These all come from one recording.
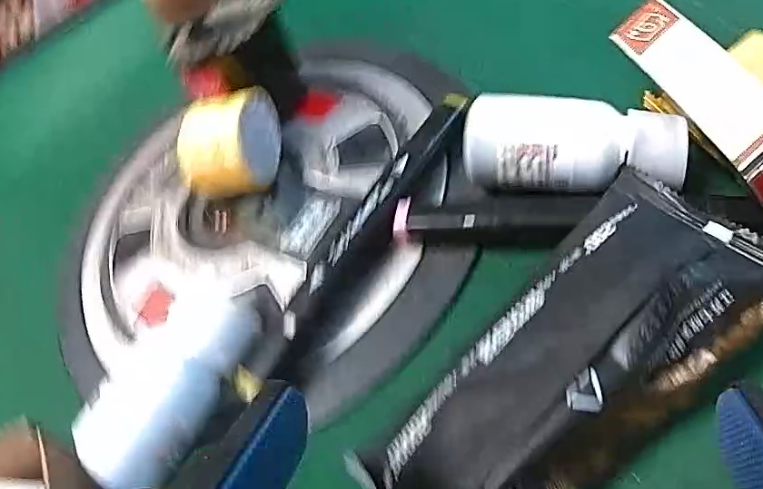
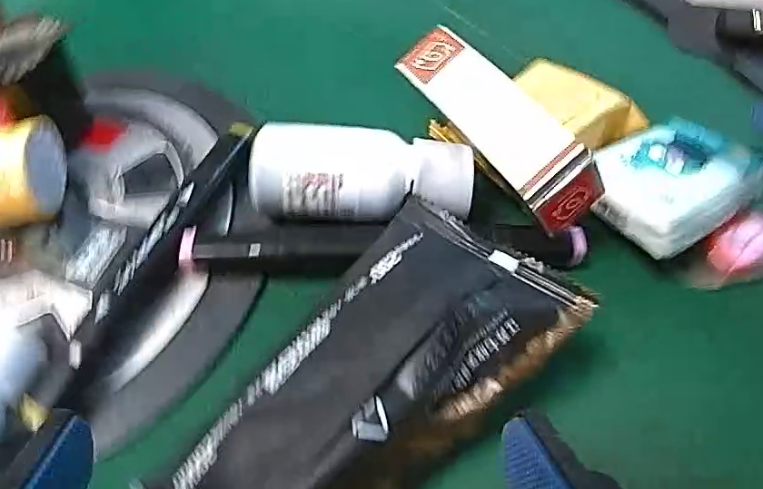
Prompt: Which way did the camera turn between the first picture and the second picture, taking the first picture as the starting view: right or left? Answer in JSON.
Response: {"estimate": "right"}

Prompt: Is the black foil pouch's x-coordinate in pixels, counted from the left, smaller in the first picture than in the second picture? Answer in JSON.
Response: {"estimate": "no"}

